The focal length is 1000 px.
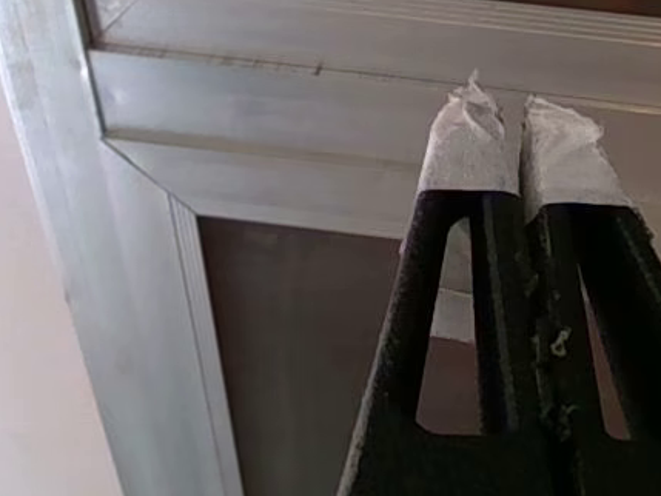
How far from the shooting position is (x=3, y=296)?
2.752 ft

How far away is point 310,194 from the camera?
37.7 cm

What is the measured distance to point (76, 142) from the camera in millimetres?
390

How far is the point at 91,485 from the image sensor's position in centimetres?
101.0

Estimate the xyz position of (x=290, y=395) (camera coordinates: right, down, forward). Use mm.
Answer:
(-17, 66, 464)

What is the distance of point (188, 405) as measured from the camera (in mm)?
488

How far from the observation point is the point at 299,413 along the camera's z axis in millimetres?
472

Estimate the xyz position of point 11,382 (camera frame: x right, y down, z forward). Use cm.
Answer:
(-27.9, 11.7, 92.0)

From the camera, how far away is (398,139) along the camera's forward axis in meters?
0.35

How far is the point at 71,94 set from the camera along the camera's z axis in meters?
0.38

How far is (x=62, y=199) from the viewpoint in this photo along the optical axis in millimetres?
414

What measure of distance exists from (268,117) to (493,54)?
0.09 metres

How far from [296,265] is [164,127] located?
7.8 centimetres

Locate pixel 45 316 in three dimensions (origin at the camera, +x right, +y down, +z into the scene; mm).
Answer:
(-230, 54, 843)
